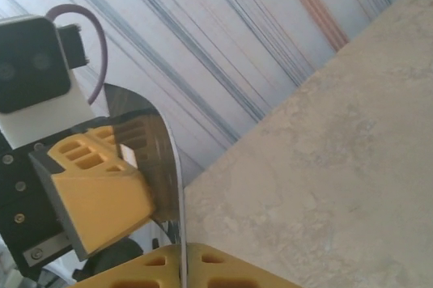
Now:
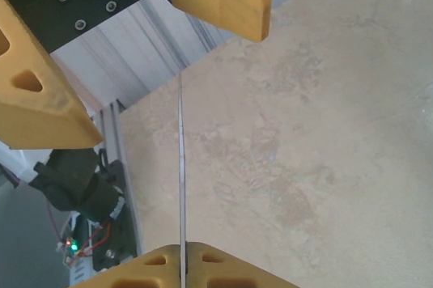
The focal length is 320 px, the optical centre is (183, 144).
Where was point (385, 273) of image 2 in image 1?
out of view
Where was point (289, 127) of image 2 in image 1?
[344, 208]
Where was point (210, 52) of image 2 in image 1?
[258, 124]
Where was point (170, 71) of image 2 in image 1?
[221, 147]
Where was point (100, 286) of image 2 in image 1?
on the gripper
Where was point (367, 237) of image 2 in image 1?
out of view
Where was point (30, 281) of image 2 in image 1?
out of view
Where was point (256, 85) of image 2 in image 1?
[304, 158]
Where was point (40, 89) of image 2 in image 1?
moved
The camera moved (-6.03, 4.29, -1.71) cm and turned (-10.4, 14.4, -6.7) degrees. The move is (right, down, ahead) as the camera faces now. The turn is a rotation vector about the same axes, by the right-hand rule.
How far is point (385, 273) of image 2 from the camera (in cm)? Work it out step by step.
Same point in image 1: out of view, so can't triangulate
Depth by eye ≈ 27.9 cm
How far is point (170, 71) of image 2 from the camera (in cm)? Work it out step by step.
Same point in image 1: (221, 147)
Lens distortion: small
Without the rotation = (221, 147) rotated by (10.4, -14.4, 6.7) degrees = (143, 88)
Shift in x = 143 − 170 = -27 px
Pixels from centre = 143 − 183 = -40 px
Depth = (focal length × move right − pixels from centre × move ahead) / shift = (320 × (-6.03) − (-40) × (-1.71)) / (-27) = (-1929.6 − 68.4) / (-27) = -1998 / (-27) = 74.0 cm
